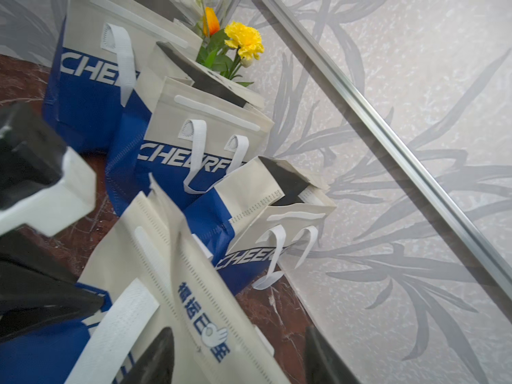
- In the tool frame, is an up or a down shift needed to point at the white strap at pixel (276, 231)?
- down
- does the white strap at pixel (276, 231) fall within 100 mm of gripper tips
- no
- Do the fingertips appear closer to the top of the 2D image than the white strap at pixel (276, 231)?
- no
